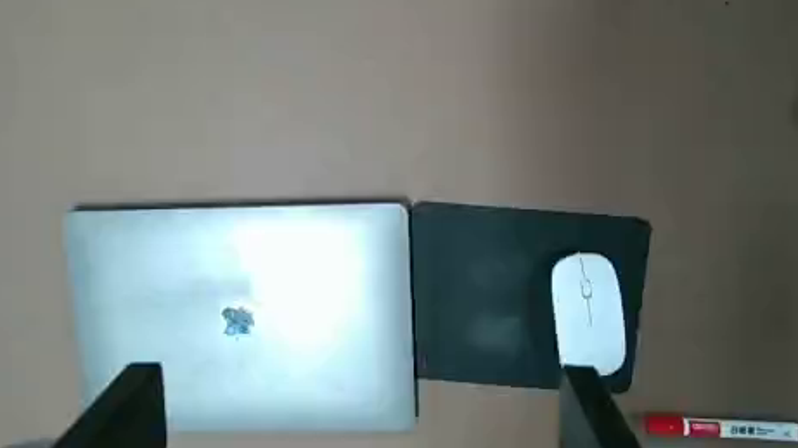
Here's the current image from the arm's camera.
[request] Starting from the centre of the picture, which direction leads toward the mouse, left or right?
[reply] right
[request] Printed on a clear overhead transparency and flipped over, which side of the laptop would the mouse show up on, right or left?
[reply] left
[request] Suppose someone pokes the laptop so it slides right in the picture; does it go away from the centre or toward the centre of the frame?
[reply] toward the centre
